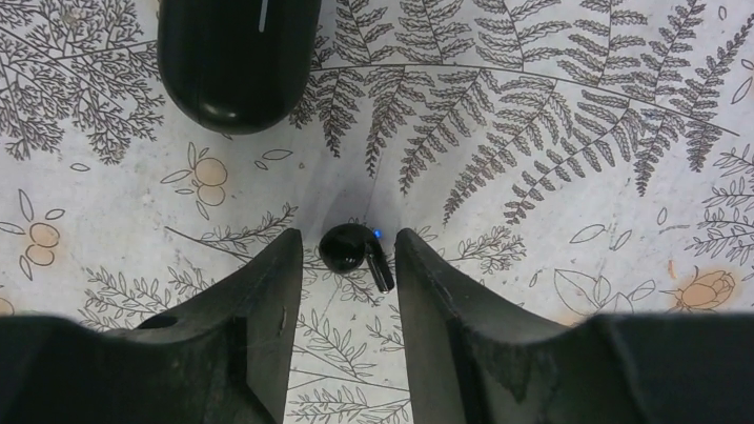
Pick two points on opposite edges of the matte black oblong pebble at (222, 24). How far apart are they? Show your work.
Real size ≈ 3.8 cm
Edges: (159, 20), (315, 32)
Size in pixels = √((315 − 159)² + (32 − 20)²) = 156 px
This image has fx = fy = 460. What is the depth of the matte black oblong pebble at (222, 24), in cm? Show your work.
Distance from the camera = focal length × real size ÷ size in pixels = 460 × 3.8 ÷ 156 = 11.2 cm
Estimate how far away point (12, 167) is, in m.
0.14
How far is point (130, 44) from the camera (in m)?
0.13
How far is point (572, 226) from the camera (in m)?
0.16
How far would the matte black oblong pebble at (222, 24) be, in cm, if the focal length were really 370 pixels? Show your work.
Distance from the camera = focal length × real size ÷ size in pixels = 370 × 3.8 ÷ 156 = 9.0 cm
